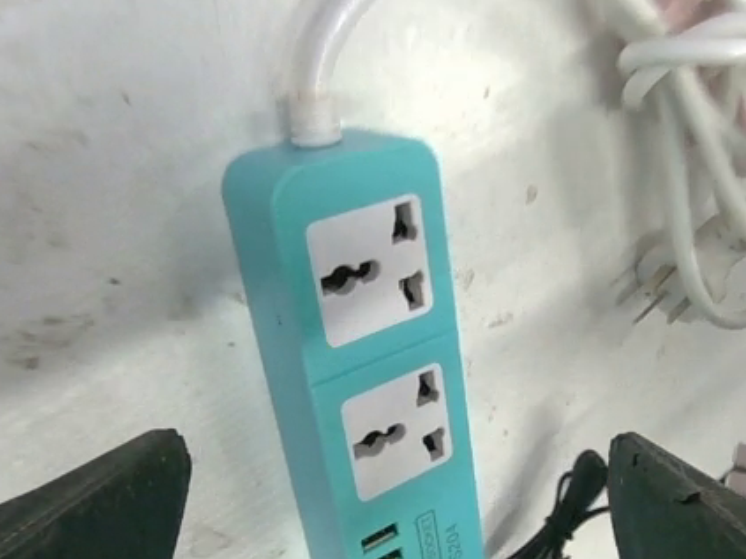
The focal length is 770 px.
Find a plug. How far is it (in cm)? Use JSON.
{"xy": [334, 207], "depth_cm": 18.6}
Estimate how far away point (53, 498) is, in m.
0.10
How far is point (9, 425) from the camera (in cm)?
18.9
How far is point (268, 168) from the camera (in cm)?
18.4
